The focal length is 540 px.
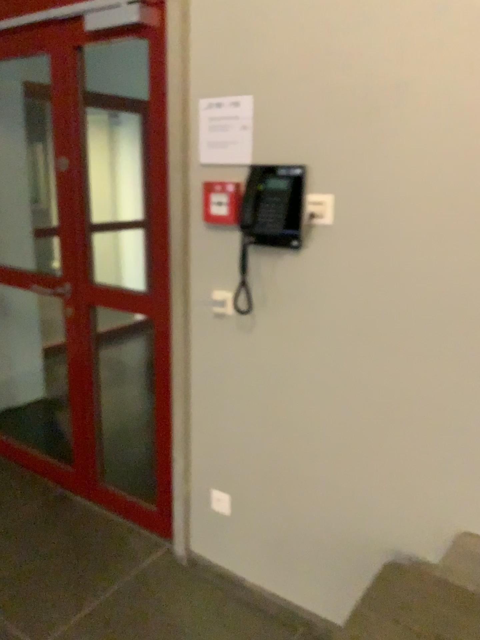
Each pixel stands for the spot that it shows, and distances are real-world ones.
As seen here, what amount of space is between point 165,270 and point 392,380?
92 centimetres

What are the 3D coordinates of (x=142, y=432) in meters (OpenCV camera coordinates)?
(-0.61, 0.76, 3.44)

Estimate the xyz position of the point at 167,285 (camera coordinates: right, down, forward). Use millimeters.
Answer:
(-268, -105, 2035)

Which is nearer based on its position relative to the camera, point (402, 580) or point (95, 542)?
point (402, 580)

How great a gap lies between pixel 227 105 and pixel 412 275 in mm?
798

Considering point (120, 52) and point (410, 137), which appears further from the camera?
point (120, 52)

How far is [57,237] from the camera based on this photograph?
2.39 metres

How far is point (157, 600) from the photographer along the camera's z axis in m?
2.06

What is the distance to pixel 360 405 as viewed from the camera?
1688mm

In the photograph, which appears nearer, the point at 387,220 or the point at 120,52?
the point at 387,220

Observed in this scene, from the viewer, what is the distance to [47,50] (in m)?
2.22

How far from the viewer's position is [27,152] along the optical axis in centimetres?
341

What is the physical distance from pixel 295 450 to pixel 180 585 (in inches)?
31.0

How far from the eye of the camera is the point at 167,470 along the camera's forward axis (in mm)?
2215

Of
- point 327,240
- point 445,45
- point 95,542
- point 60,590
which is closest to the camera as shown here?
point 445,45

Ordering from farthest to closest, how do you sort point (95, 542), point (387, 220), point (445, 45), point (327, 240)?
1. point (95, 542)
2. point (327, 240)
3. point (387, 220)
4. point (445, 45)

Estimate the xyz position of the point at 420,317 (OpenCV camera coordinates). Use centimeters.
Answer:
(51, 1, 152)

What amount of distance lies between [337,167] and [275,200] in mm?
202

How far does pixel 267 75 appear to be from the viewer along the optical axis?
1.64m

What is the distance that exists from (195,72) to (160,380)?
1123mm

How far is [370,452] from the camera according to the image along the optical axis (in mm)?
1703

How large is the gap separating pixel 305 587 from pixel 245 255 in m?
1.21

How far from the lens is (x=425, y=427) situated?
1.58m
